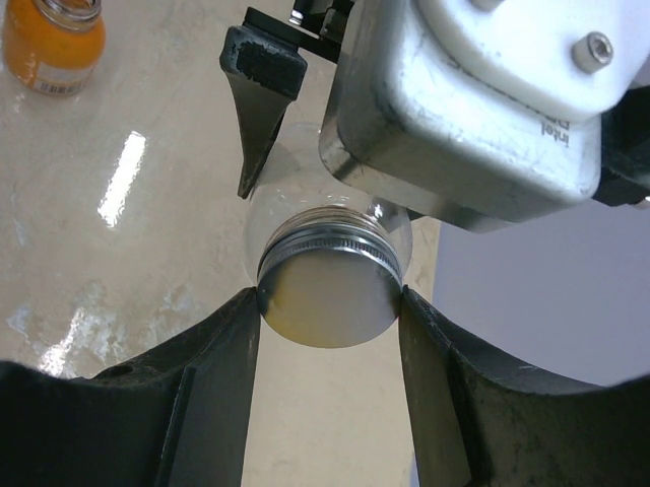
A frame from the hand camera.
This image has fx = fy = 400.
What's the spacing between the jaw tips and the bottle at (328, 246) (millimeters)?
27 millimeters

